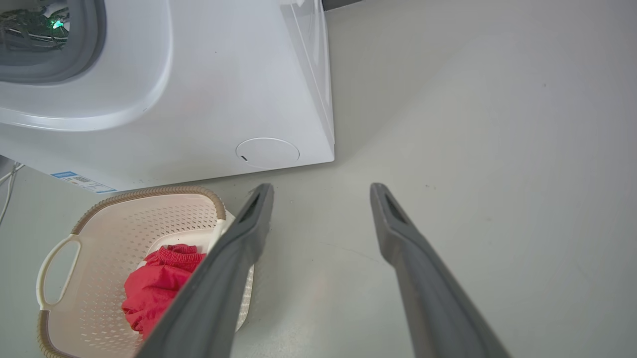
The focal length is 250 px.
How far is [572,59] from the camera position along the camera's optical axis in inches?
18.29

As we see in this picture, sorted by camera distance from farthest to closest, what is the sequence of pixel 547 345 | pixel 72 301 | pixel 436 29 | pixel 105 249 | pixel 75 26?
1. pixel 436 29
2. pixel 105 249
3. pixel 72 301
4. pixel 547 345
5. pixel 75 26

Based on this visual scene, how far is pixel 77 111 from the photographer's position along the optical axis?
35.6cm

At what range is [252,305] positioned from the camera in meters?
0.440

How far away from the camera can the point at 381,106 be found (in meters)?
0.540

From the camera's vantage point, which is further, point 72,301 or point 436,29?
point 436,29

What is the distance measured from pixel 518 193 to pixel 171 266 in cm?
61.1

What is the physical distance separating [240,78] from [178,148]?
0.214 meters

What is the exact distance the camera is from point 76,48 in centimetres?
26.0

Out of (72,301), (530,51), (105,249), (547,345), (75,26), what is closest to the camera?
(75,26)

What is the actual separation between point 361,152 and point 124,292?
539 mm

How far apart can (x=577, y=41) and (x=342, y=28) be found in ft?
1.737

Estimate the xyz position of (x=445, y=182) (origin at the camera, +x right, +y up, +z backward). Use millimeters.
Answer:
(231, -11, -438)

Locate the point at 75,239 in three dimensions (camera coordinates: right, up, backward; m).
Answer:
(-0.410, -0.110, -0.403)

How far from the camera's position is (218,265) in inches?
2.84

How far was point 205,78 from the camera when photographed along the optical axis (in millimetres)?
281

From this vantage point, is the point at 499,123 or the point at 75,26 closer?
the point at 75,26

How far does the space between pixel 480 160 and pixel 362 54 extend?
376 mm

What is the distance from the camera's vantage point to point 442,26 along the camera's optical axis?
0.586 meters

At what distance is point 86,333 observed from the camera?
0.372 meters

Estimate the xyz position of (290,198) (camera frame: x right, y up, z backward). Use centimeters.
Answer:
(-5.2, -4.6, -50.6)

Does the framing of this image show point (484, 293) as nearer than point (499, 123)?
Yes

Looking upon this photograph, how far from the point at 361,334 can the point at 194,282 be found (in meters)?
0.393
